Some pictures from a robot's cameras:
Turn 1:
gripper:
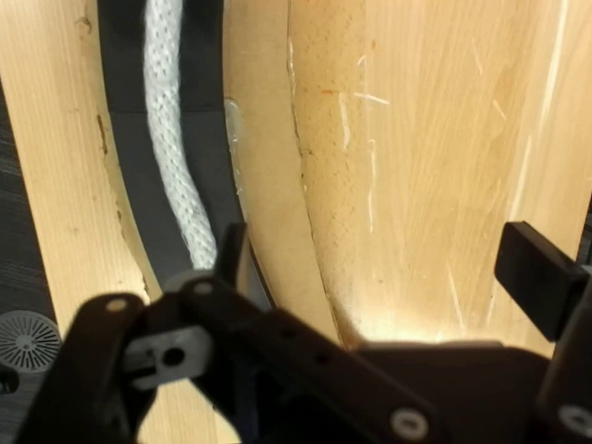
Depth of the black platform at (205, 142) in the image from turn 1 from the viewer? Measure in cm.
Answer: 26.3 centimetres
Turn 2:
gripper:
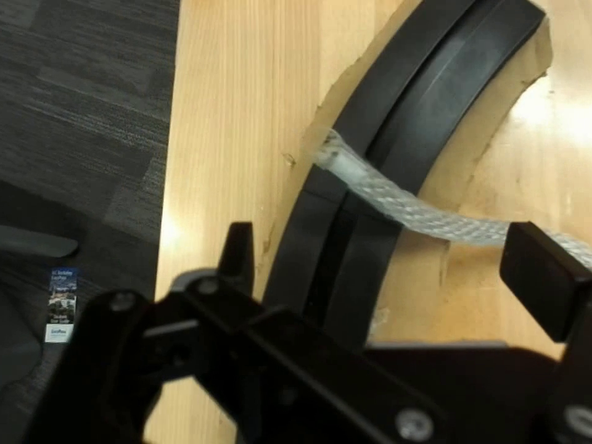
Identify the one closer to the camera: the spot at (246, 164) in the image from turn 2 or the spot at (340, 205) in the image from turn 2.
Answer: The spot at (340, 205) in the image from turn 2
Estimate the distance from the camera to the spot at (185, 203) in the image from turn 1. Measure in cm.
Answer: 26.6 centimetres
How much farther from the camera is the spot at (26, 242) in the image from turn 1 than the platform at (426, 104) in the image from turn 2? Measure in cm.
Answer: 98.0 centimetres
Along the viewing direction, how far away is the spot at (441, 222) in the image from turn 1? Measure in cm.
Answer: 37.7 centimetres
